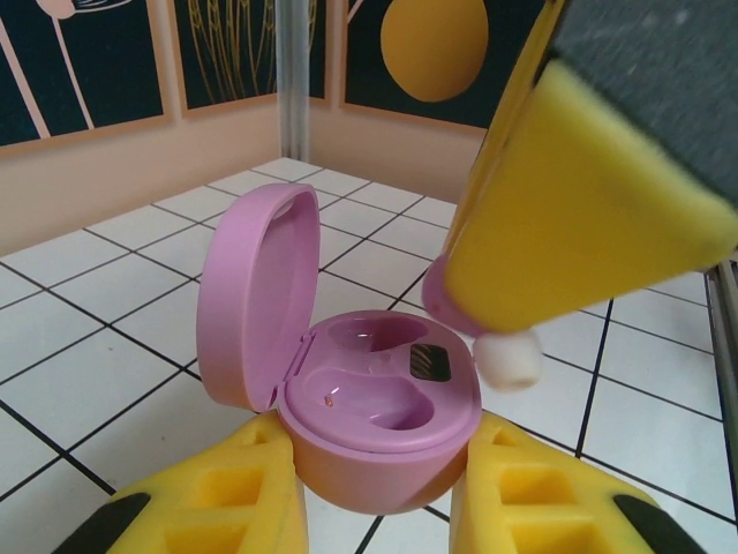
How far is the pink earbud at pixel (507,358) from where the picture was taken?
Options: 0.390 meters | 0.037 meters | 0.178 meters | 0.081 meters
0.081 meters
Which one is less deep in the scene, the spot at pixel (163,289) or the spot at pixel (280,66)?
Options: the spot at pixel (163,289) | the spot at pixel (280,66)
the spot at pixel (163,289)
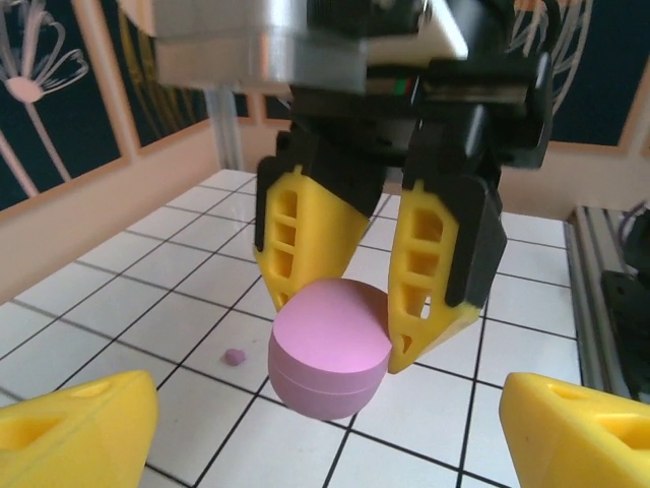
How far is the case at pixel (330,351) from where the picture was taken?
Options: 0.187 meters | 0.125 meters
0.125 meters
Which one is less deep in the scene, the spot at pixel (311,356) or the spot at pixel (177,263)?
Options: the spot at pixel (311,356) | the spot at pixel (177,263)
the spot at pixel (311,356)
